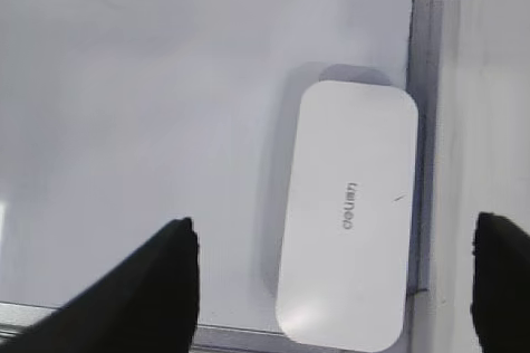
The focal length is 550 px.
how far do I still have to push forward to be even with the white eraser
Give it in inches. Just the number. 5.1
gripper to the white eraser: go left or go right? right
